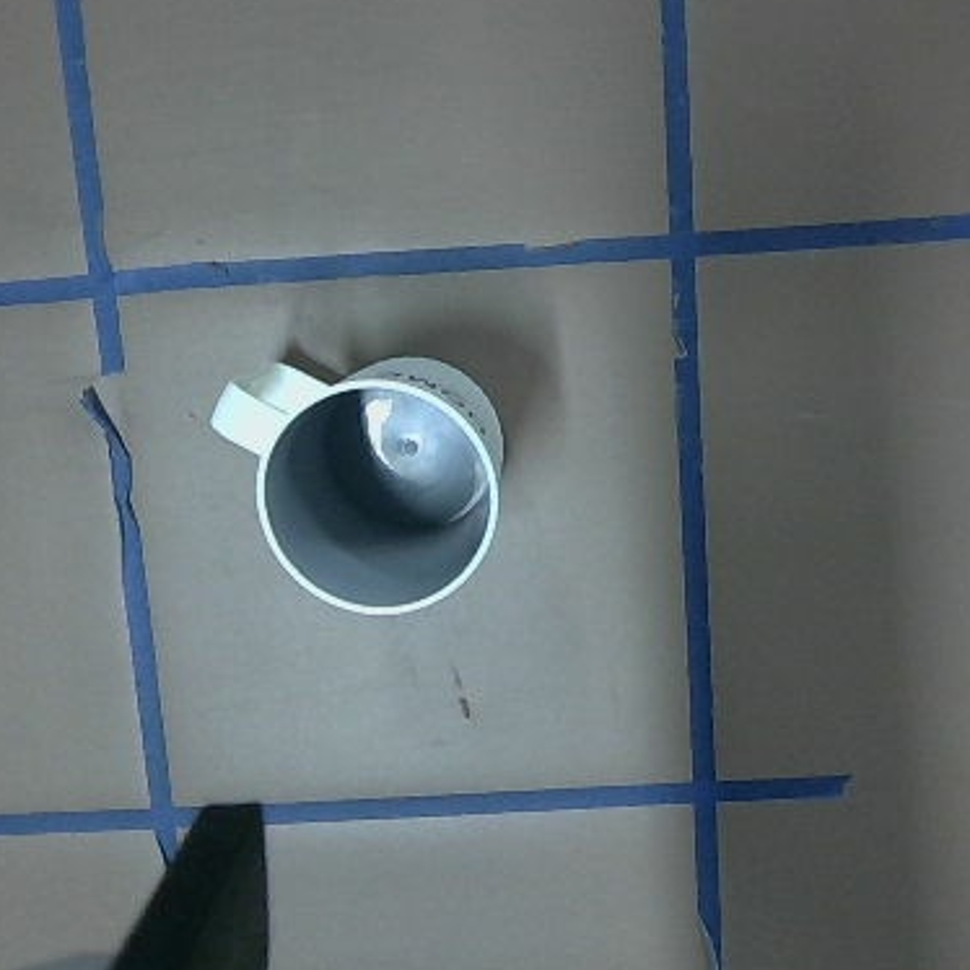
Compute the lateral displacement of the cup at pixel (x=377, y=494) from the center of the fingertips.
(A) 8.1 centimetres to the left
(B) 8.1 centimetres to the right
A
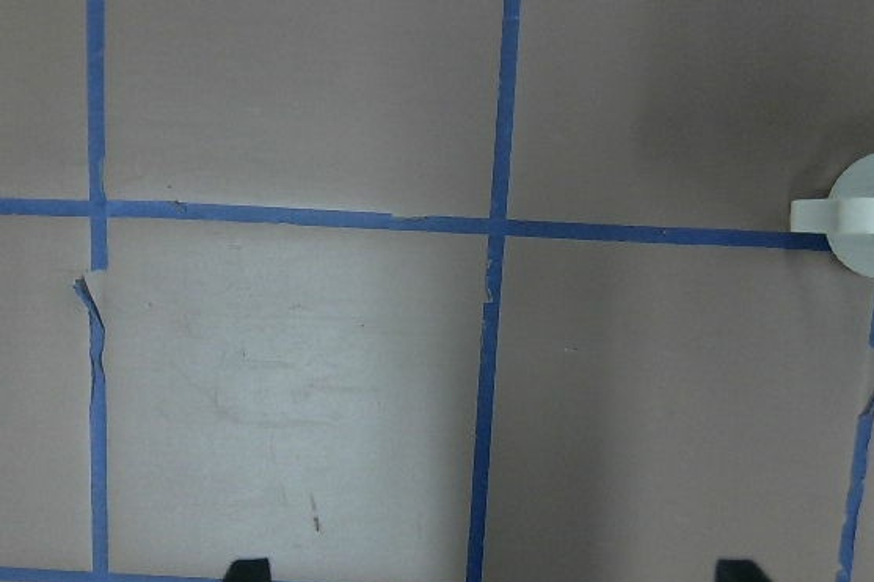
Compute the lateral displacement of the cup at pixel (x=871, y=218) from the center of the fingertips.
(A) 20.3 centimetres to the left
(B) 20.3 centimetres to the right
B
